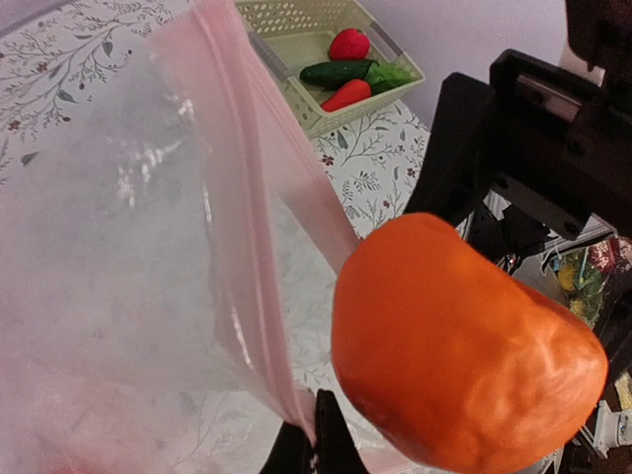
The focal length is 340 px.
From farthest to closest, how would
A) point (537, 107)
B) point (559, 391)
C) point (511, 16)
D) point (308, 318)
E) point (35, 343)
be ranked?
1. point (511, 16)
2. point (308, 318)
3. point (35, 343)
4. point (537, 107)
5. point (559, 391)

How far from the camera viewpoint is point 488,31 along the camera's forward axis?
47.0 centimetres

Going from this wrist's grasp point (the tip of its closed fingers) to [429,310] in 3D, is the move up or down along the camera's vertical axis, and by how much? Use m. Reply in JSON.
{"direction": "up", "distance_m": 0.036}

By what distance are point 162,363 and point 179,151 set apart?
22.0 cm

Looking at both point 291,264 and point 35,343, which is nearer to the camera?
point 35,343

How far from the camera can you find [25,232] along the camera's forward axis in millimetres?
233

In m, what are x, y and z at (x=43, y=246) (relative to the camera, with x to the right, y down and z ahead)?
(-0.246, 0.012, 0.240)

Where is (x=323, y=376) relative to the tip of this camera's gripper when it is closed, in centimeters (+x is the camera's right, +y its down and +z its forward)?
(1.1, 10.0, 24.0)

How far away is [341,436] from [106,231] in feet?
0.96

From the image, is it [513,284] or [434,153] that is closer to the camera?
[513,284]

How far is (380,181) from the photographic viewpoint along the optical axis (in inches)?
18.96

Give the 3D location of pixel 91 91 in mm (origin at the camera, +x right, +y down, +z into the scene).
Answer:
(-256, -163, 308)

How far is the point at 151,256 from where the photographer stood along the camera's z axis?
0.29 m

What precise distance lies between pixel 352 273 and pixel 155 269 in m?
0.26

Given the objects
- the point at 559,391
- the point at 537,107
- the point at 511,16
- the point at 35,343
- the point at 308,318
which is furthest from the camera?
the point at 511,16

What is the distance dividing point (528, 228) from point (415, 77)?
1.020 feet

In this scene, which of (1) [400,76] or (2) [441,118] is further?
(1) [400,76]

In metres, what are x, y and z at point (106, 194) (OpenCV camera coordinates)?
(-0.203, -0.038, 0.287)

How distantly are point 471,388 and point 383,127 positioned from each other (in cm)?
52.8

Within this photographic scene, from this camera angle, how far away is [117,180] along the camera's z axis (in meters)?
0.30

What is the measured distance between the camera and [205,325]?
29.6 cm

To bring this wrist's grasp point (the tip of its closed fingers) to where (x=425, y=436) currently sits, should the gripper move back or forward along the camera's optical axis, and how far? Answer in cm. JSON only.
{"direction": "back", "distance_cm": 3.5}

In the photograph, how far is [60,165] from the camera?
26.9 centimetres

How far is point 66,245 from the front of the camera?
25.3 centimetres

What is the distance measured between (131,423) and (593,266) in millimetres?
918

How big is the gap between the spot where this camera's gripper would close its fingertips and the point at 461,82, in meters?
0.12

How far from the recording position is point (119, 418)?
0.23 m
